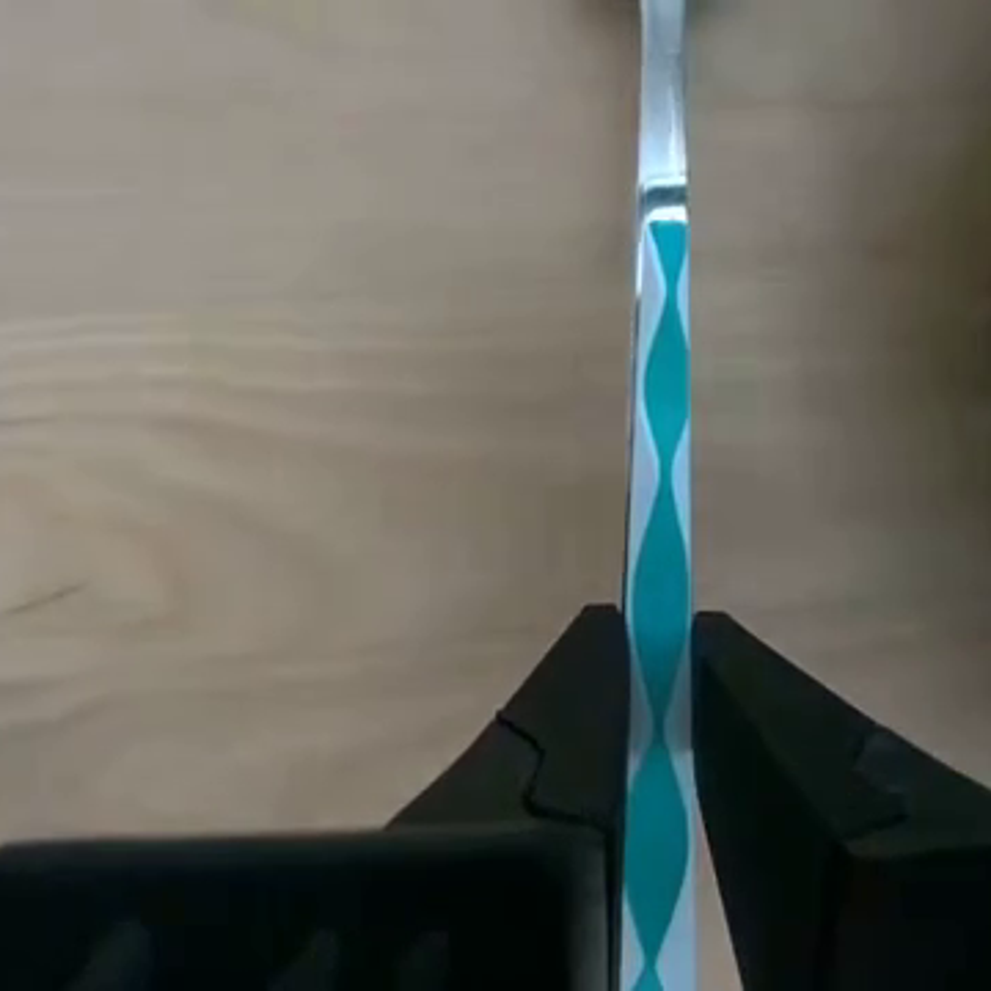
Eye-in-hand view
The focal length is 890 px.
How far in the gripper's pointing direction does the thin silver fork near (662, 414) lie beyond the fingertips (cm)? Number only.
1.3
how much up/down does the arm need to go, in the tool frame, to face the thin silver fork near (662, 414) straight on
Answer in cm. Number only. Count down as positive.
-2.8
